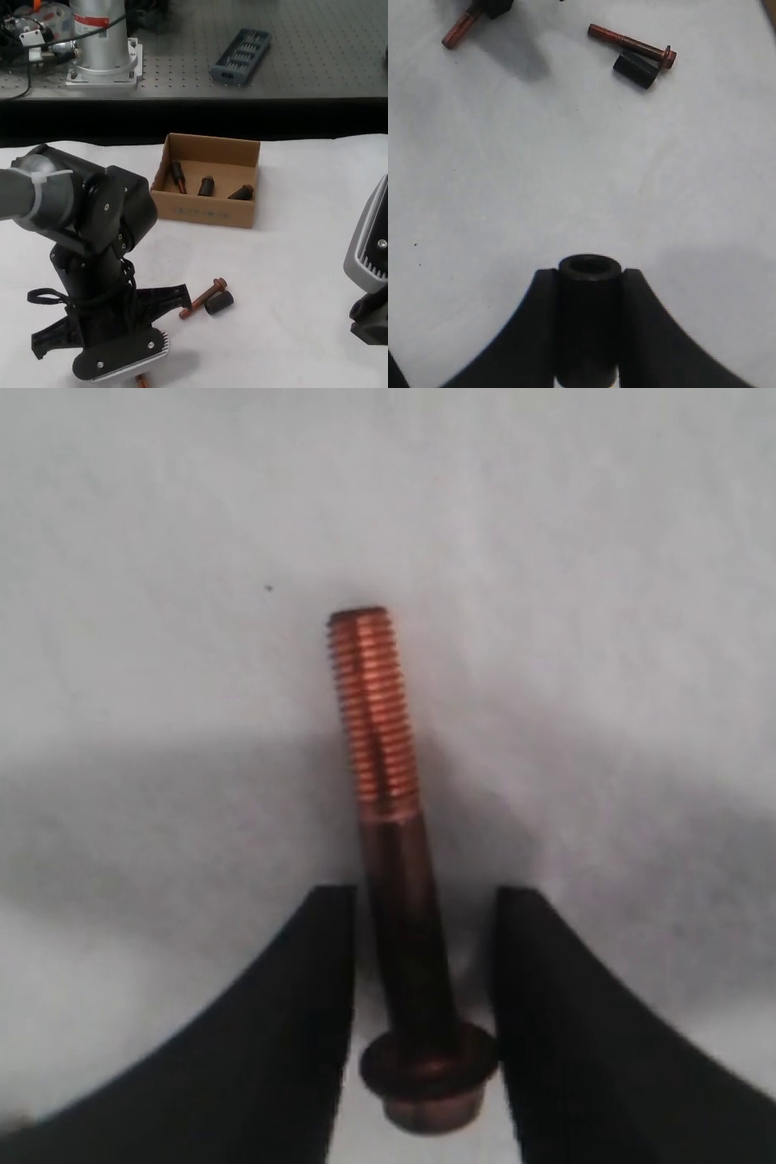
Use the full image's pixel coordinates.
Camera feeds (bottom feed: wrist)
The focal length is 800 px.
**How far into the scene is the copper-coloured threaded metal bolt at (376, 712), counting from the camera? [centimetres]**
~10.8 cm

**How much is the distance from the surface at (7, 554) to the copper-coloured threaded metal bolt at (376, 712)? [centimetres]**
~6.5 cm

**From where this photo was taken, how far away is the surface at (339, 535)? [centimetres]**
~11.6 cm

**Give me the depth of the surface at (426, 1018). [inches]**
~4.5 in

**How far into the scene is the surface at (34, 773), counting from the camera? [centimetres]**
~13.4 cm

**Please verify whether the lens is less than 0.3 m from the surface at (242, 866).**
Yes

